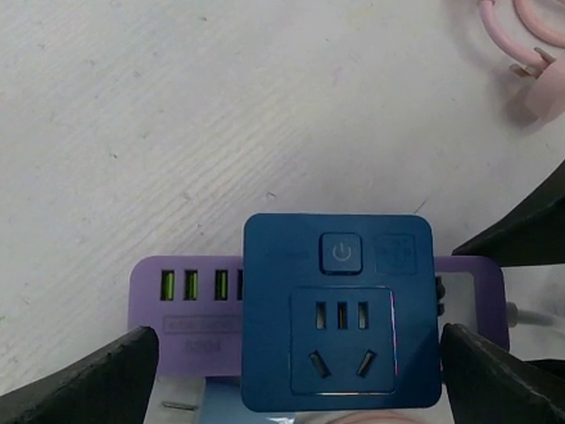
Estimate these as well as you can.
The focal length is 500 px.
Tell me how far into the scene pixel 510,13 sits, measured from the camera. I need it in millimetres.
Answer: Roughly 300 millimeters
Say which is more distant from the camera: pixel 81,300 or pixel 391,180.
Answer: Pixel 391,180
Estimate the distance from the camera to pixel 244,152. I need it in millimetres.
Answer: Roughly 254 millimeters
